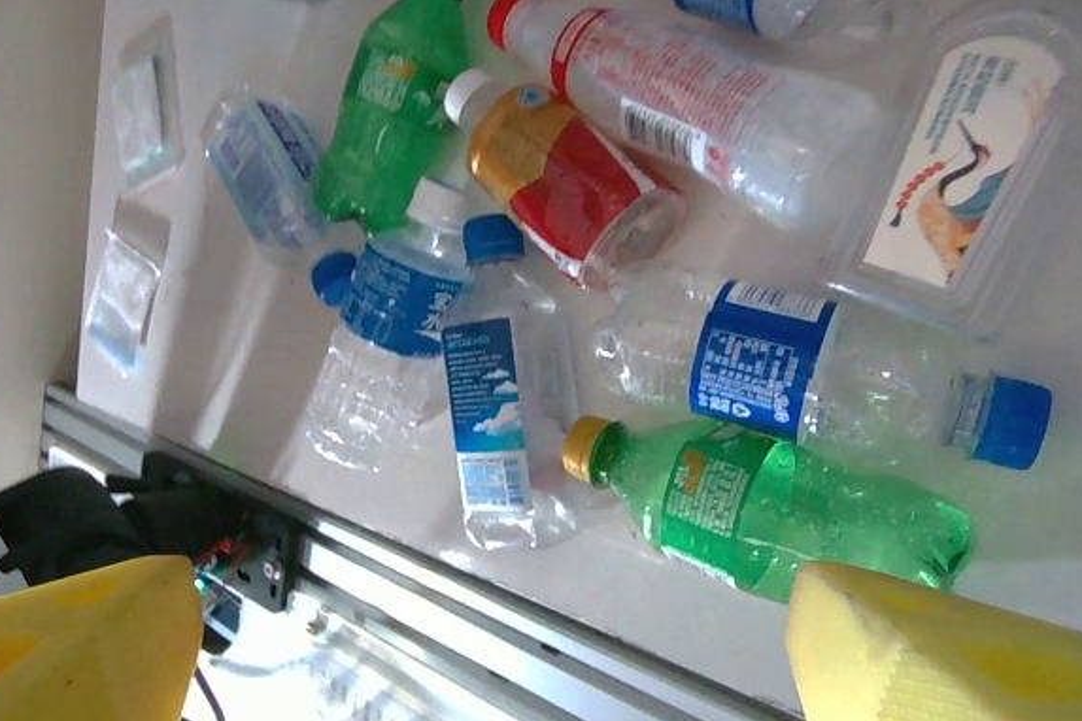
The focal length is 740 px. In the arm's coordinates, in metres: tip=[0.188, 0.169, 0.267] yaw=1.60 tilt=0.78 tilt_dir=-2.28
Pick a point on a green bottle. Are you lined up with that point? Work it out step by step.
Green bottle: at (790, 510)
Spot straight below the gripper: (840, 440)
Gap right in the image ≈ -0.017 m
Gap up in the image ≈ -0.027 m
Image right, in the arm's axes = (cos(yaw), sin(yaw)) = (cos(1.60), sin(1.60)) = (-0.029, 1.000)
Image up, in the arm's axes = (-sin(yaw), cos(yaw)) = (-1.000, -0.029)
Move = gap right × image right + gap up × image up = -0.017 × (-0.029, 1.000) + (-0.027) × (-1.000, -0.029) = (0.027, -0.016) m
Goal = tip + move = (0.188, 0.169) + (0.027, -0.016) = (0.215, 0.153) m
Distance to move = √(0.027² + (-0.016)²) = 0.031 m
Lined up (within 0.02 m)? 0.031 ≥ 0.02, so no
